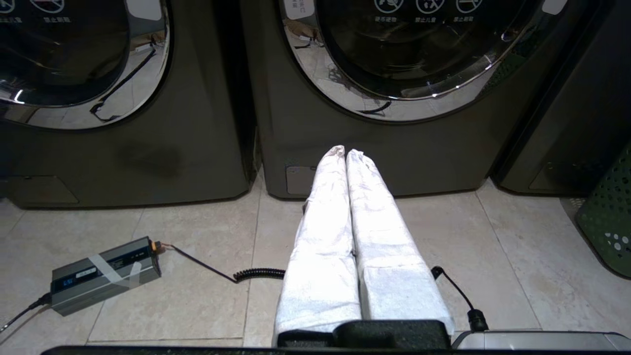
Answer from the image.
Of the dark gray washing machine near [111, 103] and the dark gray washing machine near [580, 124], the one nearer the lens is the dark gray washing machine near [111, 103].
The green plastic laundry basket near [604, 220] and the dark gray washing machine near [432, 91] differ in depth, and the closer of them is the dark gray washing machine.
